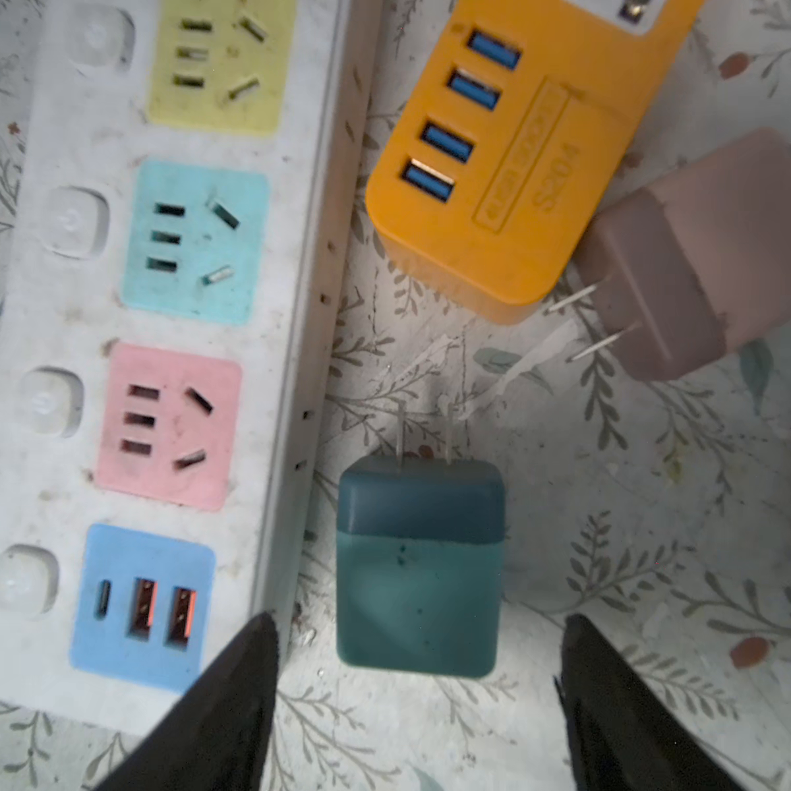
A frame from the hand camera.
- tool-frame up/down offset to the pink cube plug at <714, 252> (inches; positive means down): -2.7
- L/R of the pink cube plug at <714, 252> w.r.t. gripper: right
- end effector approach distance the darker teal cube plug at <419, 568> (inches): 0.6
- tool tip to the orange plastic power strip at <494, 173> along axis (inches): 1.9
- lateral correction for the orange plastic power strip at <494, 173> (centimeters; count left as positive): -1.5
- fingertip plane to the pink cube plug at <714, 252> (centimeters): 4.0
